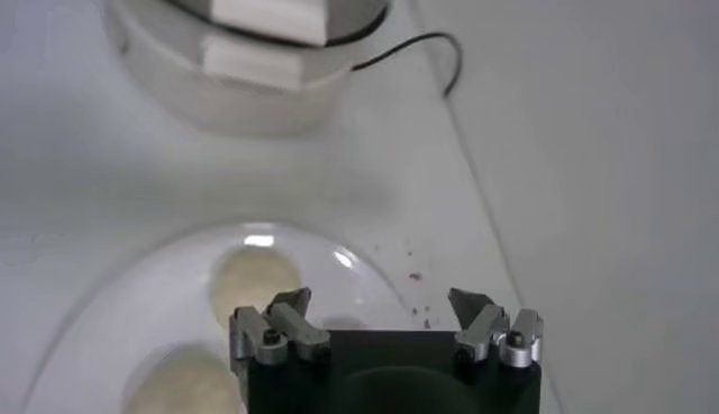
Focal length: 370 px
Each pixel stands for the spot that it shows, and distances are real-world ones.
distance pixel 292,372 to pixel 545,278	41 cm
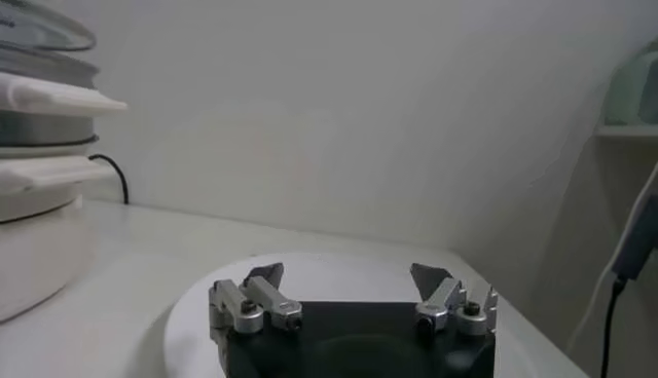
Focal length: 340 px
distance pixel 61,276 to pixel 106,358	11 cm
